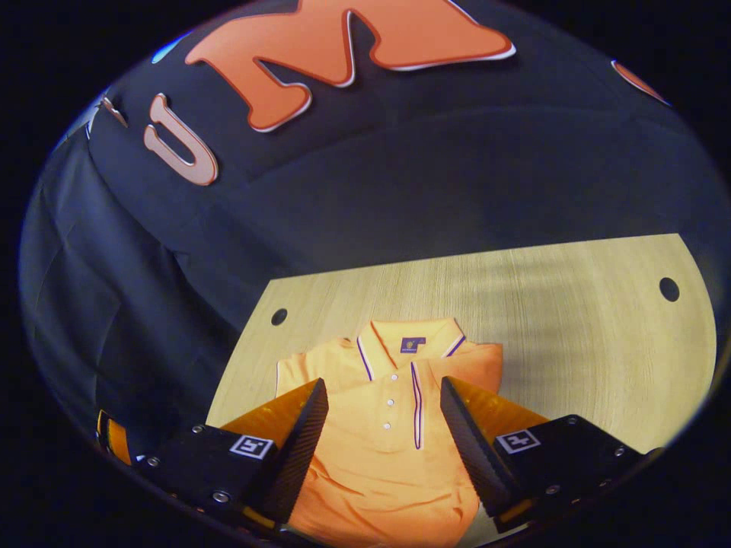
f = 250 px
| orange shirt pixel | <382, 426> |
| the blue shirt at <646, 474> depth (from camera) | blue shirt not found |
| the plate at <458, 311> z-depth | no plate visible |
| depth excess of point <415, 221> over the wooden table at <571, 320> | 0.136m |
